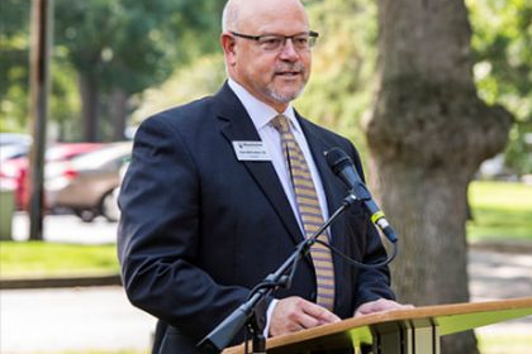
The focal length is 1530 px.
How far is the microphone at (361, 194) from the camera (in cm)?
396.5
